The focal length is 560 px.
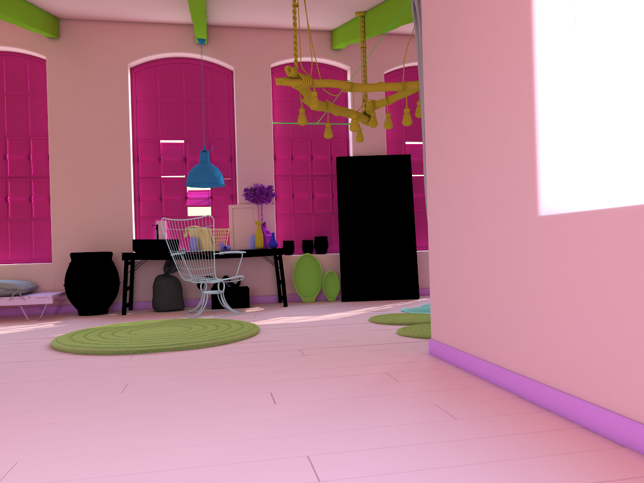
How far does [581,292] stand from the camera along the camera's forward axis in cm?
240

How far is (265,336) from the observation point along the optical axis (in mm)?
5176

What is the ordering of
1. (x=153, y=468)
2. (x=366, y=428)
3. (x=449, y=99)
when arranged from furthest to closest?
1. (x=449, y=99)
2. (x=366, y=428)
3. (x=153, y=468)

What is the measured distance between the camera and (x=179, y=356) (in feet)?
14.1

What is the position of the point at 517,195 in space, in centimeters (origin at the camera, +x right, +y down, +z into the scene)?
(101, -27, 288)

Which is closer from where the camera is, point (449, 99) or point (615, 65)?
point (615, 65)

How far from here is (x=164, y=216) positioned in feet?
27.1

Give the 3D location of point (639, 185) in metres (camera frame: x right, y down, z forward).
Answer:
(1.65, -0.33, 2.90)

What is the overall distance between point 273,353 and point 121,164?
192 inches

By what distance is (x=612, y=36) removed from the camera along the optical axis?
2.88 metres

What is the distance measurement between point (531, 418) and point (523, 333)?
18.9 inches

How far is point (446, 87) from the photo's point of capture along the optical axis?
3691 mm

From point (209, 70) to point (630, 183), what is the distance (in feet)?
22.5

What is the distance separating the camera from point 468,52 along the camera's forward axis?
3.36 metres

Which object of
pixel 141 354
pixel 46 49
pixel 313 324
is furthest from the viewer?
pixel 46 49

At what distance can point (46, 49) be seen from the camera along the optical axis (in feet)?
25.5

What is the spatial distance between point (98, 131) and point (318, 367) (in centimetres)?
577

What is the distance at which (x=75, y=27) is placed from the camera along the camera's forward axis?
7859mm

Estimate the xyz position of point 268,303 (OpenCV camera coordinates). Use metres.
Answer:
(-0.79, 0.82, 8.29)

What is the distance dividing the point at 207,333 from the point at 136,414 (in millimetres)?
2305

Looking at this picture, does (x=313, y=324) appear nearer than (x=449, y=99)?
No

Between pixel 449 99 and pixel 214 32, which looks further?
pixel 214 32

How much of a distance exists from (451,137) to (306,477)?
244 cm
